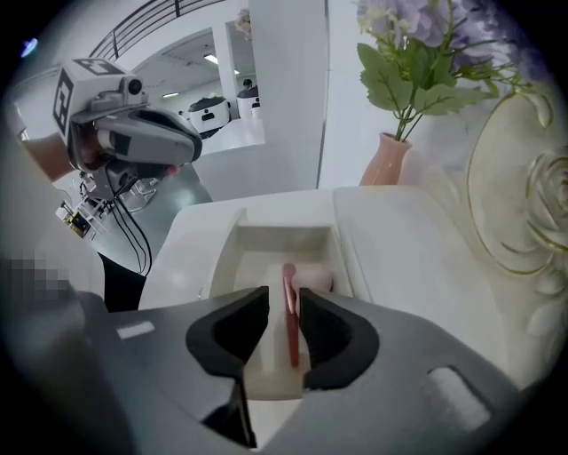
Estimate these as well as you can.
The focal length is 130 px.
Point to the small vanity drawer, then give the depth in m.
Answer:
(225, 245), 0.115m
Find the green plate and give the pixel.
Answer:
Not visible
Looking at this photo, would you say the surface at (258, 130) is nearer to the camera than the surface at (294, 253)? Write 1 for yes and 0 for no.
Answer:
0
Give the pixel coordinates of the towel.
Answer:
Not in frame
